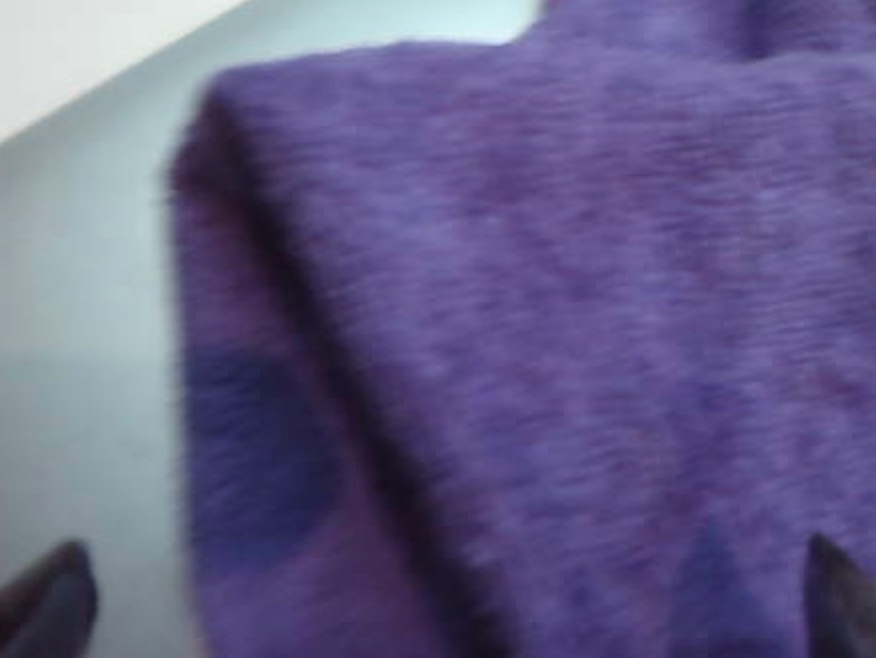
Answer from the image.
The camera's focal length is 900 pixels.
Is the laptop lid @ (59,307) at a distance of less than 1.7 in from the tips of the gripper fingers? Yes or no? no
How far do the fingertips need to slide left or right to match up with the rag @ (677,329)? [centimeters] 2.9 cm right
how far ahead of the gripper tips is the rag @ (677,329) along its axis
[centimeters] ~4.0 cm
